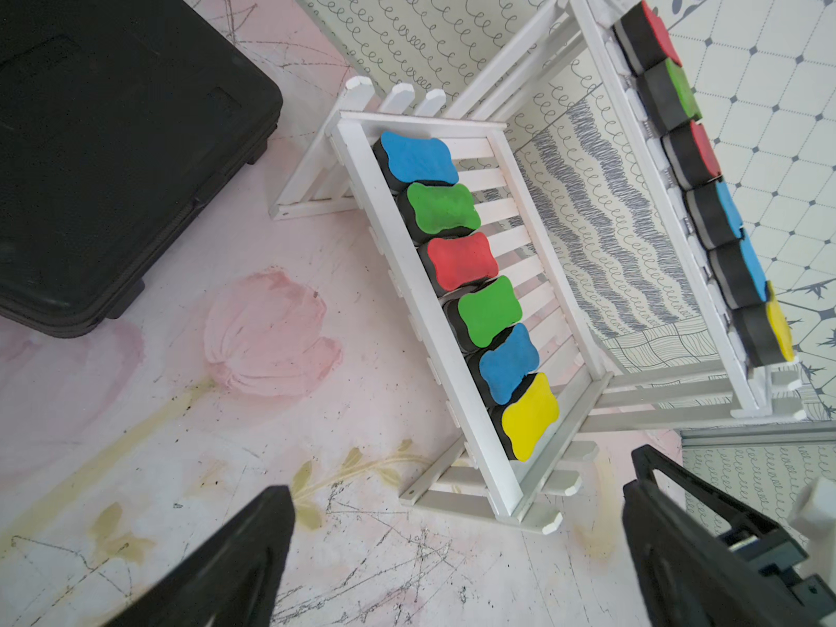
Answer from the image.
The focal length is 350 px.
Right or left: which way to slide the gripper toward the black case at column 100, row 162? Answer: Left
what is distance of the black case at column 100, row 162 to the camera Answer: 8.2 inches
Which direction along the image's vertical axis must the gripper shift to point at the black case at column 100, row 162? Answer: Up
